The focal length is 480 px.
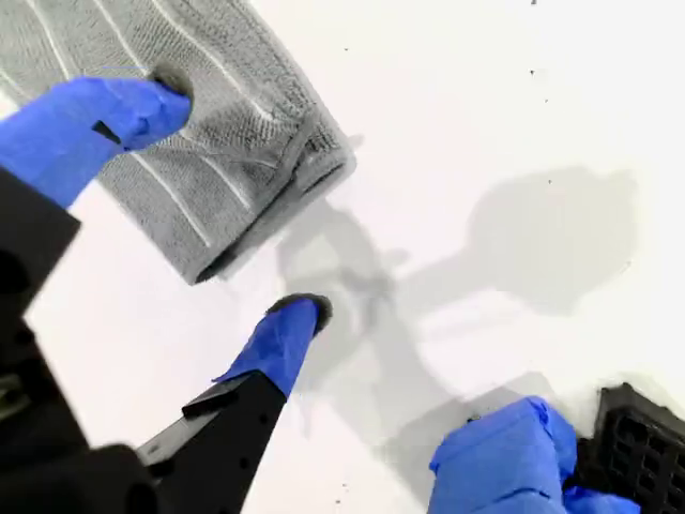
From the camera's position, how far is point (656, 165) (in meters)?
0.157

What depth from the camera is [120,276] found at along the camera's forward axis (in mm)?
241

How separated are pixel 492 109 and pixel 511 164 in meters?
0.020

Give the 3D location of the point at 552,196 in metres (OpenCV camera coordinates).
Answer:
(0.073, -0.021, 0.172)

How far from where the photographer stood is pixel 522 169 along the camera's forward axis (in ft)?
0.569

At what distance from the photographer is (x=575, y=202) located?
16.9 centimetres

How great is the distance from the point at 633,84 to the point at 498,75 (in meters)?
0.041

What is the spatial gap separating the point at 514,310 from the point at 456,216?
0.041 metres

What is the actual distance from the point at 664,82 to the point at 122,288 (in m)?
0.241

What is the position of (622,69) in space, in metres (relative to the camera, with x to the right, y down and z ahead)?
(0.087, -0.059, 0.152)

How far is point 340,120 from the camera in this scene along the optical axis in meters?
0.188

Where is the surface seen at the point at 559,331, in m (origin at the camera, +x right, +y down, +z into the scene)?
(0.078, 0.028, 0.178)

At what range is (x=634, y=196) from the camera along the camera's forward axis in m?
0.161

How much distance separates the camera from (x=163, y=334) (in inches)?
9.45

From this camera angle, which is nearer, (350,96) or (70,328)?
(350,96)

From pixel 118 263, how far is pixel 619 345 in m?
0.221

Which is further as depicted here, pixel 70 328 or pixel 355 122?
pixel 70 328

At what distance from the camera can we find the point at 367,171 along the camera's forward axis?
19.0cm

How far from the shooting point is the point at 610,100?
15.7 cm

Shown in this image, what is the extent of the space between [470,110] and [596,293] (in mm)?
79
